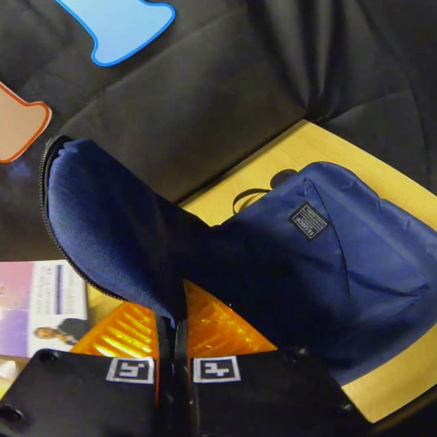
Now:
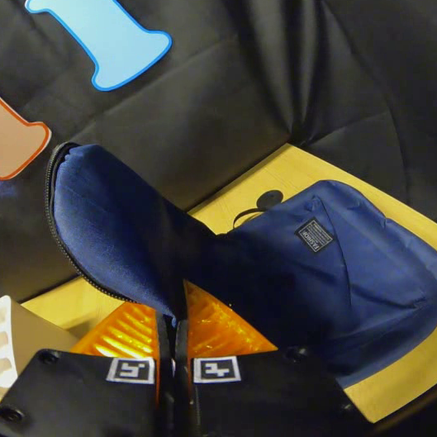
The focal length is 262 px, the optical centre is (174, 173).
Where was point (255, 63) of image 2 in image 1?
[267, 35]
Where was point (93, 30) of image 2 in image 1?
[91, 5]
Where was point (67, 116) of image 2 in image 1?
[67, 94]
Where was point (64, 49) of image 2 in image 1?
[61, 27]
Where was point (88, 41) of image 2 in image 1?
[86, 17]
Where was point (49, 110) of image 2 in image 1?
[49, 88]
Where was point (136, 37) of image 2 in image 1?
[137, 10]
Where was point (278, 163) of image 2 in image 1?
[294, 140]
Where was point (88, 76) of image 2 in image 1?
[88, 52]
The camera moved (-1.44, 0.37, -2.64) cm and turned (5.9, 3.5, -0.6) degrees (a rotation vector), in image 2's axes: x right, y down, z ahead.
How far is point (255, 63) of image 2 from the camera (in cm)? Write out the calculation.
Same point in image 1: (267, 35)
Lens distortion: too large to triangulate
Depth by eye ≈ 52.0 cm
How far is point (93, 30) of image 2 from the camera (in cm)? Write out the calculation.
Same point in image 1: (91, 5)
Lens distortion: too large to triangulate
Depth by eye ≈ 41.5 cm
